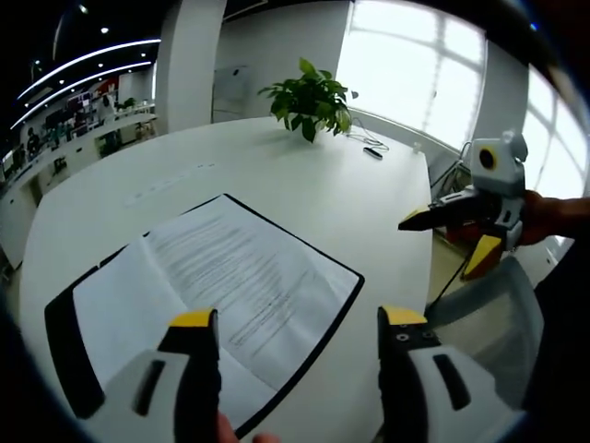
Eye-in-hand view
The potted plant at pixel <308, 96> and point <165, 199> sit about 65 centimetres from each other.
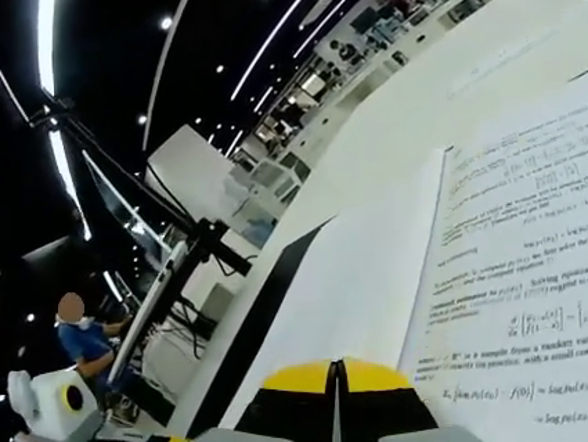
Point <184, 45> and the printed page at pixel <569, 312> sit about 429 centimetres from each other.
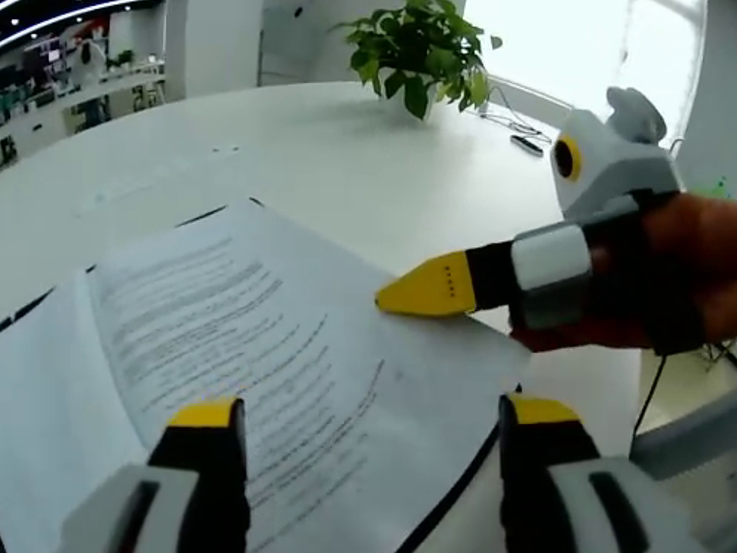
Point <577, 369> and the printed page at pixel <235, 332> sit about 26 centimetres from each other.
